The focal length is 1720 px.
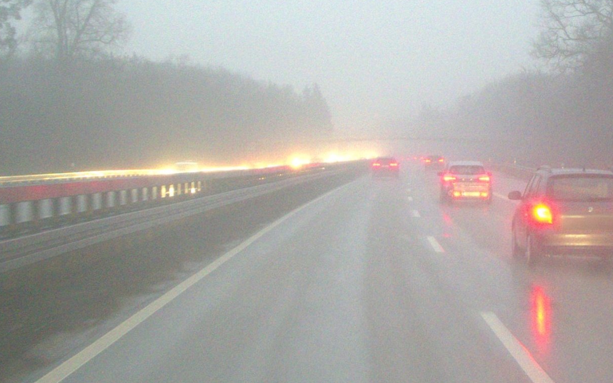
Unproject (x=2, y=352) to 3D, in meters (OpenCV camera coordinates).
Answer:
(-2.42, 1.28, 13.86)

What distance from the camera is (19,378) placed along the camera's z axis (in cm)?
1207

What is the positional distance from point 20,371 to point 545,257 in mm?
12387

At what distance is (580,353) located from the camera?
23339 millimetres

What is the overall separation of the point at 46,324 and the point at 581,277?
9.64m

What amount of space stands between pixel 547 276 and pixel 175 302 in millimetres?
6662

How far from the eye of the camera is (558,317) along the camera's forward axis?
23268mm

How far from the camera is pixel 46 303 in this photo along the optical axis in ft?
58.5

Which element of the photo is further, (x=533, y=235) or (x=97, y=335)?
(x=533, y=235)

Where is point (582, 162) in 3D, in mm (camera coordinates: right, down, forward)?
(3723, -382, 23207)

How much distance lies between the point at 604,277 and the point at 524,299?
3.73 feet

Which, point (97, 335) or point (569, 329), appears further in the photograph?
point (569, 329)

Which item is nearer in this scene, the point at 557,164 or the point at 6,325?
the point at 6,325

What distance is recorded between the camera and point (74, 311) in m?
16.8

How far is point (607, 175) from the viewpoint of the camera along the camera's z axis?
23234 millimetres

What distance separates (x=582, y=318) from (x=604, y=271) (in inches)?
27.6

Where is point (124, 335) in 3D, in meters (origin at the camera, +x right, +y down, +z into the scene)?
(-1.59, 1.25, 15.11)

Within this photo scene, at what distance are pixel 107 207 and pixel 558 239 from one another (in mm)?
6355

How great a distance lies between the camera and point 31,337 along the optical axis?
574 inches

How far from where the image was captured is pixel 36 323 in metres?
15.7

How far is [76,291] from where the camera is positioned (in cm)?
1840
